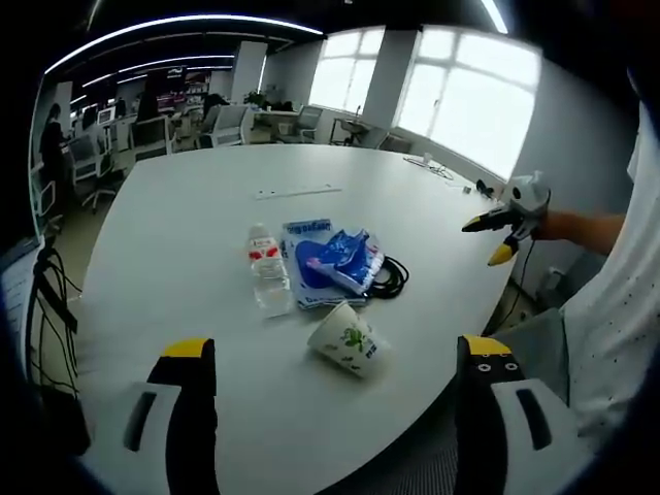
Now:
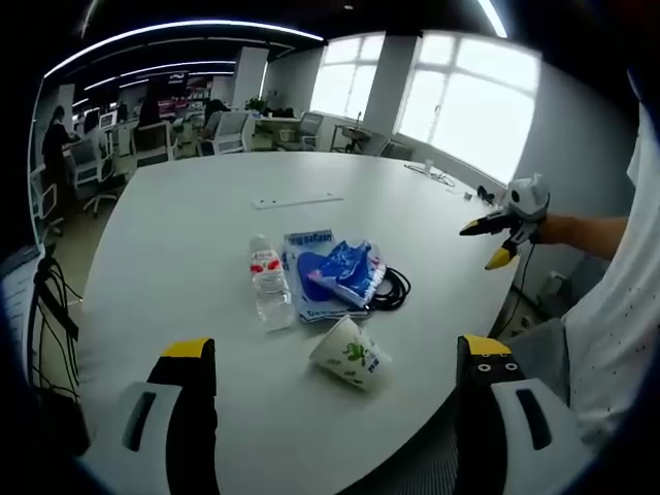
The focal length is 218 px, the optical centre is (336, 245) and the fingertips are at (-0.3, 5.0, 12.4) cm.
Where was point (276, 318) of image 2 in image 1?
[275, 304]
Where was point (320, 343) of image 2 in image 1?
[317, 329]
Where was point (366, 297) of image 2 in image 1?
[364, 284]
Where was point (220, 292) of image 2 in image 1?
[219, 281]
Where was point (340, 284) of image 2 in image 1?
[339, 271]
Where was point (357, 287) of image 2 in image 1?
[355, 274]
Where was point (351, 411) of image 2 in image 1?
[348, 399]
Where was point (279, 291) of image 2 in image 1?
[278, 277]
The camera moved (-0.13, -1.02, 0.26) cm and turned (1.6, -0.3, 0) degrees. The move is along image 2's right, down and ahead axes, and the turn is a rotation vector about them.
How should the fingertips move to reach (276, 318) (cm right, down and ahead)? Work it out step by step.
Match in image 1: (275, 304)
Lens distortion: small
Corrected for the turn = (275, 304) rotated by (-1.6, 0.3, 0) degrees = (276, 310)
Parallax in y = 310 - 318 = -8 px, too small to triangulate
Estimated depth ≈ 27.2 cm
Right of the camera ≈ -7.9 cm
Down from the camera ≈ 9.7 cm
From the fingertips = (right, down, depth) - fingertips = (-7.9, 9.7, 27.2) - (-0.3, 5.0, 12.4) = (-7.6, 4.7, 14.8) cm
Between the fingers? no
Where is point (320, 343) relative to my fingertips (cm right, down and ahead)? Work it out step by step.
Match in image 1: (317, 329)
Lens distortion: small
Corrected for the turn = (317, 329) rotated by (-1.6, 0.3, 0) degrees = (318, 336)
Parallax in y = 336 - 343 = -7 px, too small to triangulate
Estimated depth ≈ 22.6 cm
Right of the camera ≈ -1.8 cm
Down from the camera ≈ 11.1 cm
From the fingertips = (right, down, depth) - fingertips = (-1.8, 11.1, 22.6) - (-0.3, 5.0, 12.4) = (-1.5, 6.1, 10.2) cm
Between the fingers? no
